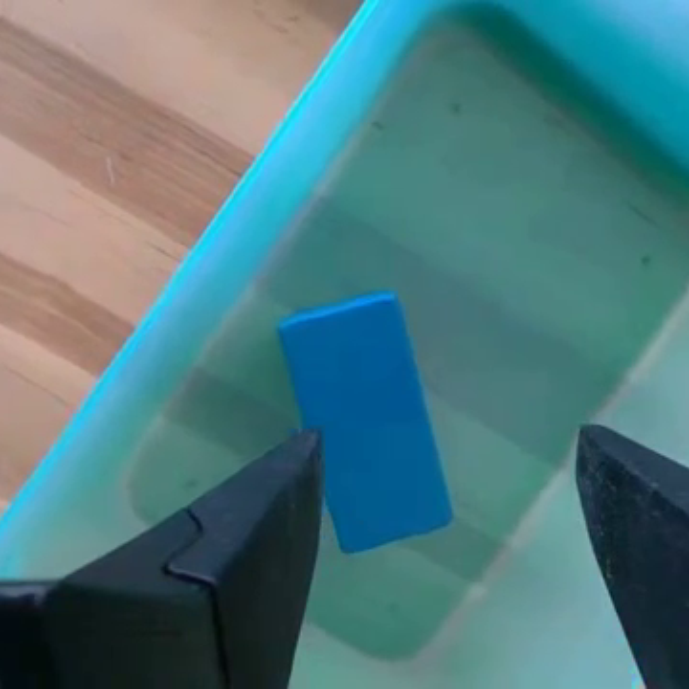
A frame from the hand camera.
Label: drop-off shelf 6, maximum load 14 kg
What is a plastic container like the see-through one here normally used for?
Holding or storing things
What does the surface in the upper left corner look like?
It has wood grain with alternating light and darker brown strips.
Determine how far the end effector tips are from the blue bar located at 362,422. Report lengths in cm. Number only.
4.8
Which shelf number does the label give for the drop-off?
The label gives shelf 6 for the drop-off.
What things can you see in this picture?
A blue block, a teal bin, black gripper fingers, a wooden surface
